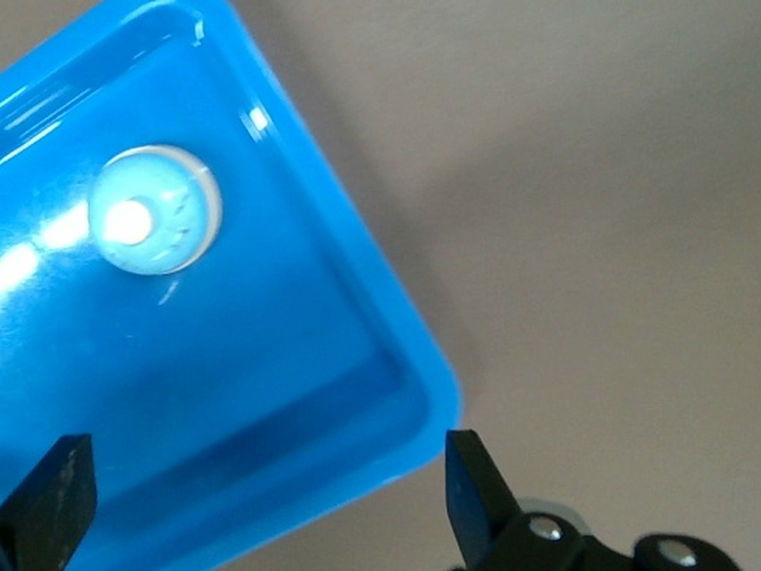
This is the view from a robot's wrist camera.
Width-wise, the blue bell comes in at 0.062 meters.
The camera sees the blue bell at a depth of 0.269 meters.
